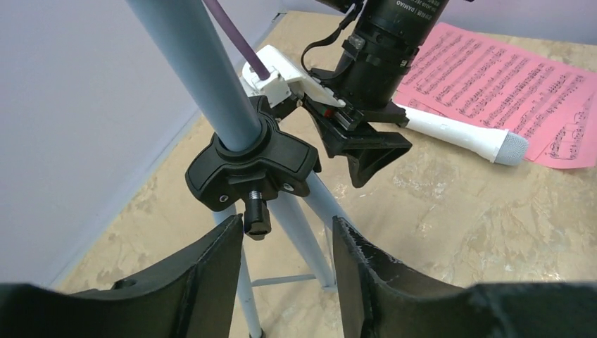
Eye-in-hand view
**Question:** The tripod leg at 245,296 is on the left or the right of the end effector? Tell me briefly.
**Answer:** It's left for the tripod leg at 245,296.

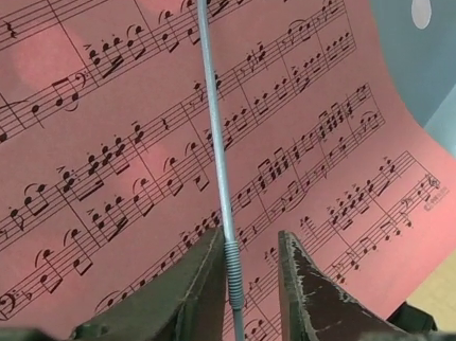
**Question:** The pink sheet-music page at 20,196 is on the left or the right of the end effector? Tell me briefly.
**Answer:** It's left for the pink sheet-music page at 20,196.

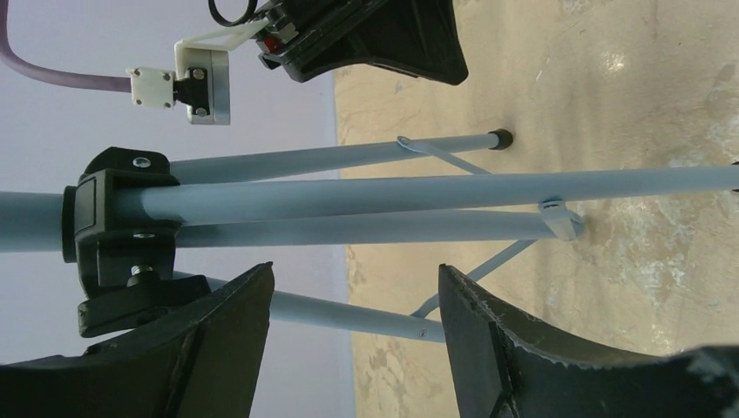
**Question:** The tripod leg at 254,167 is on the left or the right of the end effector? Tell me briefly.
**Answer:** It's left for the tripod leg at 254,167.

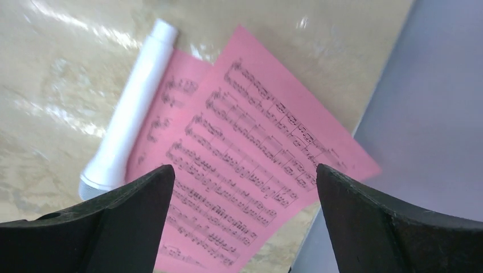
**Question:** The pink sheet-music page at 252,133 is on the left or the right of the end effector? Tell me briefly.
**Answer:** It's right for the pink sheet-music page at 252,133.

